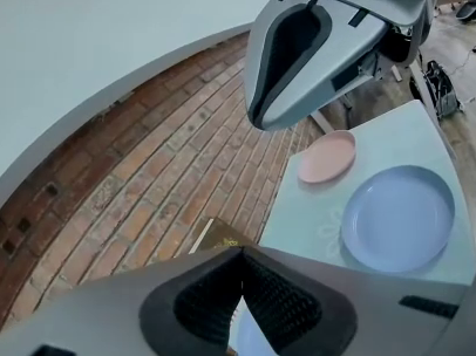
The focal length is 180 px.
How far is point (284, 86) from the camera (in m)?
0.10
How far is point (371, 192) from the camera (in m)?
0.41
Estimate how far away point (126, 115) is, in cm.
54.0
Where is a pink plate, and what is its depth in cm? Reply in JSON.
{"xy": [327, 156], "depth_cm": 68.9}
